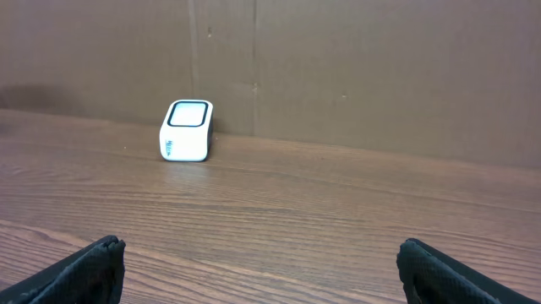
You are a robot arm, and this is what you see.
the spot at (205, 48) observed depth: 596 mm
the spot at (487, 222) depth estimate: 398 mm
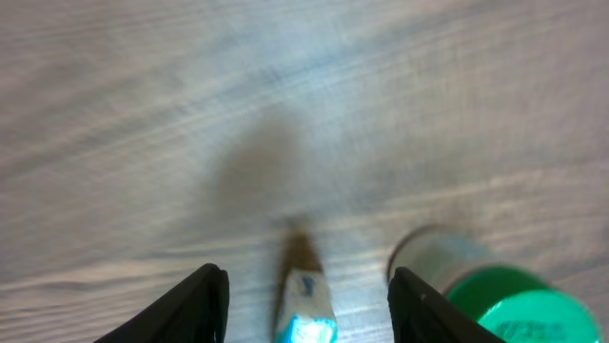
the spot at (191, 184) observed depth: 198 mm
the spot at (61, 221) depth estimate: 193 mm
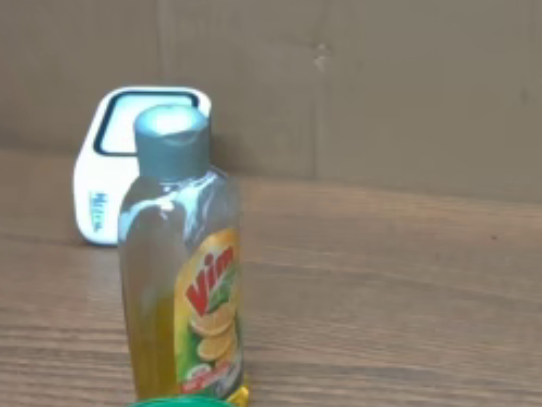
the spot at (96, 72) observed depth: 689 mm
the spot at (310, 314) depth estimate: 457 mm
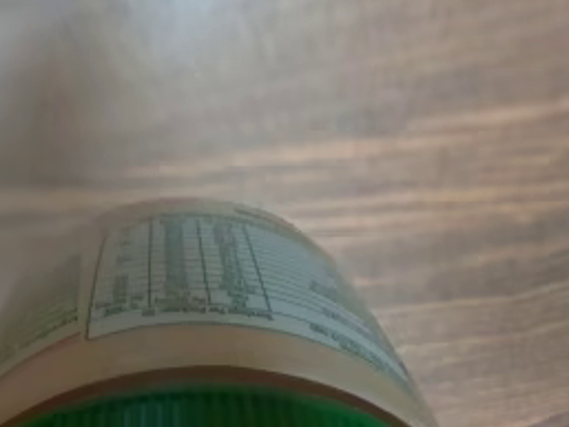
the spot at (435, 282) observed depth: 356 mm
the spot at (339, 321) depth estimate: 90 mm
